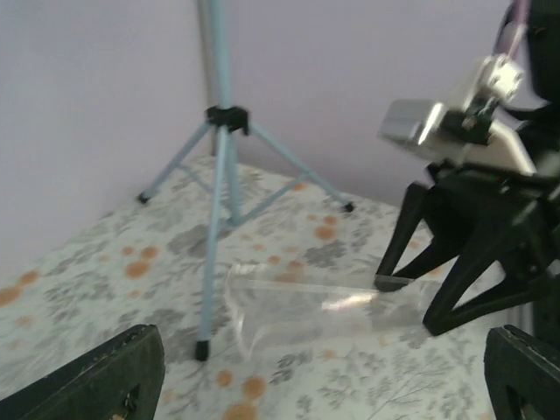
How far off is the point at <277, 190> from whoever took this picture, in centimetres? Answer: ~82.4 cm
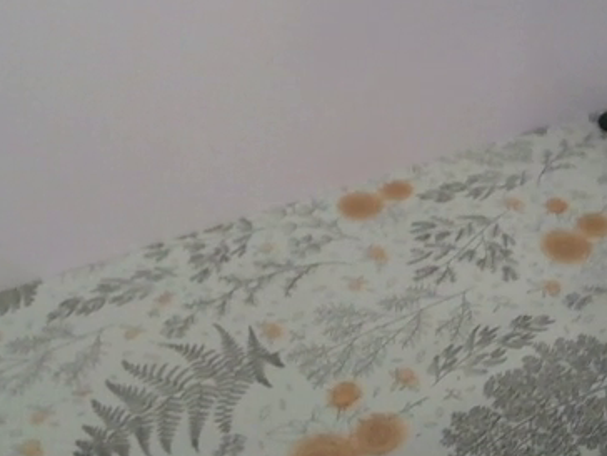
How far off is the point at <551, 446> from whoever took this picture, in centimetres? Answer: ~44.7 cm
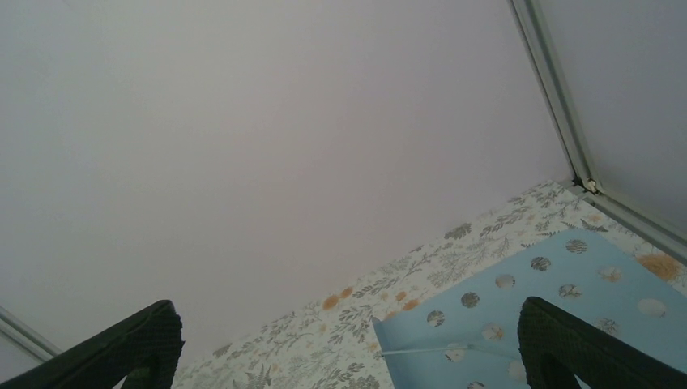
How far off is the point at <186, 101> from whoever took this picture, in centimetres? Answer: ~58.8 cm
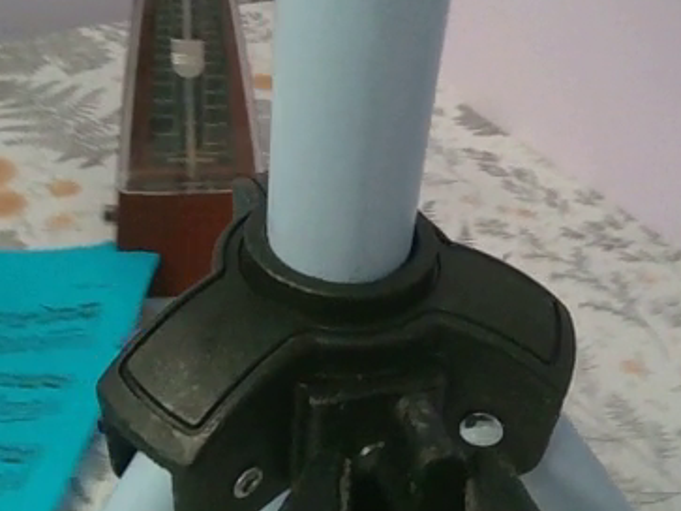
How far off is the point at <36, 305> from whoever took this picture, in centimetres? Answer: ~44.2 cm
